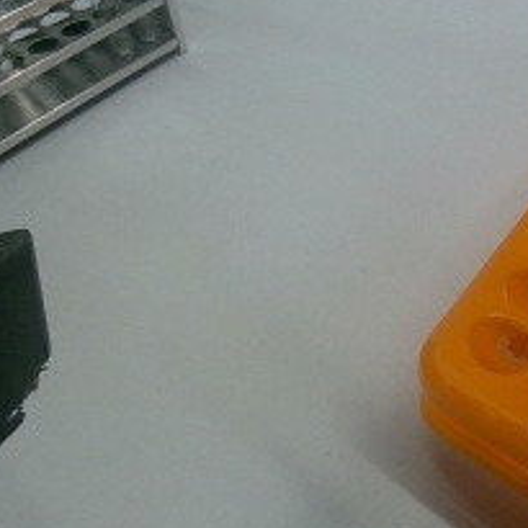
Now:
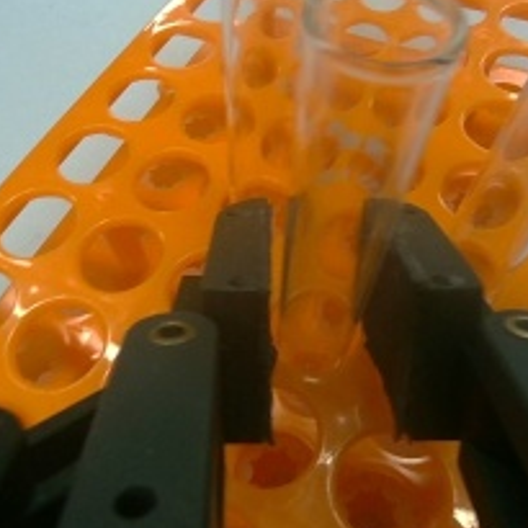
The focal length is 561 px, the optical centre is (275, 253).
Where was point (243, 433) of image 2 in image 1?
out of view
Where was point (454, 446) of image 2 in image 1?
out of view
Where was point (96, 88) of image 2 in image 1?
out of view
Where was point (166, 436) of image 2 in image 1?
on the gripper
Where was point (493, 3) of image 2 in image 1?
out of view
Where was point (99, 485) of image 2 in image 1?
on the gripper
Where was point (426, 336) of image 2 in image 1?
out of view
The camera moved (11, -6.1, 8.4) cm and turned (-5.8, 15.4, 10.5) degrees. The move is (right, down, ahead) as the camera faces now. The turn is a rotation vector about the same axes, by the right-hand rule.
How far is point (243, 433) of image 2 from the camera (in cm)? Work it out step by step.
In image 1: out of view, so can't triangulate
Depth by eye ≈ 8.1 cm
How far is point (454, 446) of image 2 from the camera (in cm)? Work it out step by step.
In image 1: out of view, so can't triangulate
Depth by eye ≈ 8.4 cm
